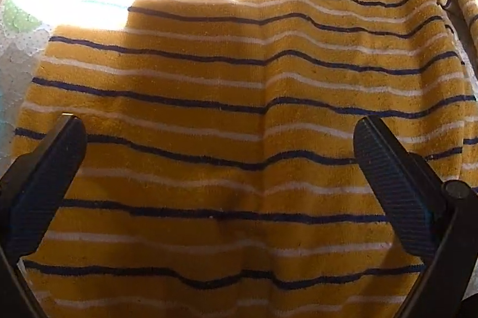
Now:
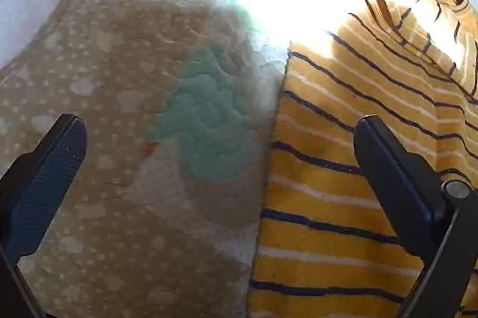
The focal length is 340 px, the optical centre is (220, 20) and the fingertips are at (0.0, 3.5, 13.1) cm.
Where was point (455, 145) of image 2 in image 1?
[286, 64]
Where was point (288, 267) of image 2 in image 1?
[56, 247]
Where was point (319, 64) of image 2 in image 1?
[76, 38]
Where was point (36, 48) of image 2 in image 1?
out of view
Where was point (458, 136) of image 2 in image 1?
[291, 52]
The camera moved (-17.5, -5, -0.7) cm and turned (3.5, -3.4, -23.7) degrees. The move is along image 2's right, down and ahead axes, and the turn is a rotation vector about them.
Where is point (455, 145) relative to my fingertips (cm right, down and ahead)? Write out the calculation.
In image 1: (286, 64)
Lens distortion: too large to triangulate
Depth ~ 24.0 cm
Right of the camera ~ 21.5 cm
Down from the camera ~ 11.5 cm
Offset = (right, down, depth) - fingertips = (21.5, 11.5, 24.0) - (0.0, 3.5, 13.1) = (21.5, 8.0, 10.9) cm
If I closed now, would that point be between the fingertips? no
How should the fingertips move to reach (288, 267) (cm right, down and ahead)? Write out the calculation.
In image 1: (56, 247)
Lens distortion: too large to triangulate
Depth ~ 14.6 cm
Right of the camera ~ 3.7 cm
Down from the camera ~ 13.4 cm
Offset = (right, down, depth) - fingertips = (3.7, 13.4, 14.6) - (0.0, 3.5, 13.1) = (3.7, 9.9, 1.5) cm
If I closed now, would that point be between the fingertips? no
